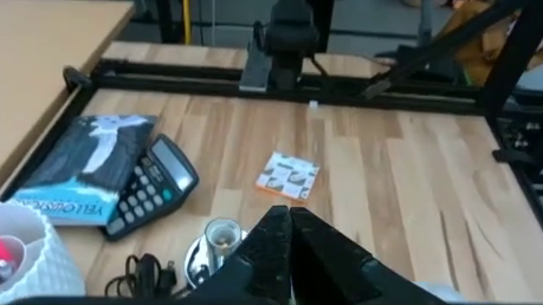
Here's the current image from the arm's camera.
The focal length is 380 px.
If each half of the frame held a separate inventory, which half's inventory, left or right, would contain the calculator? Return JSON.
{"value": "left"}
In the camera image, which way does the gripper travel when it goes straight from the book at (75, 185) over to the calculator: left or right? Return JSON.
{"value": "right"}
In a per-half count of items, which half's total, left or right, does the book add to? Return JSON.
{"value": "left"}
